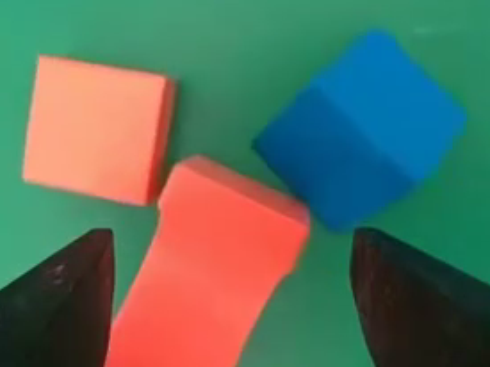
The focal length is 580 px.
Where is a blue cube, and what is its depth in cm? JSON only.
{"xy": [360, 130], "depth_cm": 11.8}
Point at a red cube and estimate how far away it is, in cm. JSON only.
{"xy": [97, 130], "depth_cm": 12.9}
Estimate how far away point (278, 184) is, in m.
0.14
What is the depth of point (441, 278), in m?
0.08
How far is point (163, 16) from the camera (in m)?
0.13
